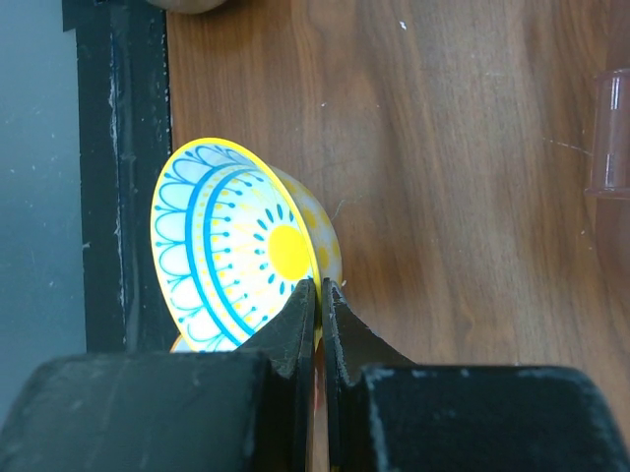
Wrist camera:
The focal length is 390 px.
(1) How far away does the spot at (505,26) sit from the point where this was shot?
A) 285 millimeters B) 610 millimeters
Solution: A
(2) How far away does the spot at (331,18) sit from the point where this was shot?
A) 549 millimeters B) 921 millimeters C) 327 millimeters
Solution: C
(3) How far away does the spot at (152,114) sit from the point where this was shot?
A) 174 millimeters B) 1803 millimeters C) 827 millimeters D) 379 millimeters
Solution: D
(4) How far away does the spot at (114,418) sit from the point where this was shot?
A) 31 millimeters B) 113 millimeters C) 216 millimeters D) 59 millimeters
Solution: A
(5) How far away does the spot at (609,150) sit from the point where this was shot?
A) 64 millimeters B) 138 millimeters
Solution: B
(6) How far away does the spot at (369,41) sit from the point where this was shot?
A) 1477 millimeters B) 316 millimeters C) 683 millimeters D) 146 millimeters
Solution: B
(7) please estimate depth for the spot at (368,134)
A) 707 millimeters B) 314 millimeters C) 471 millimeters D) 209 millimeters
Solution: B
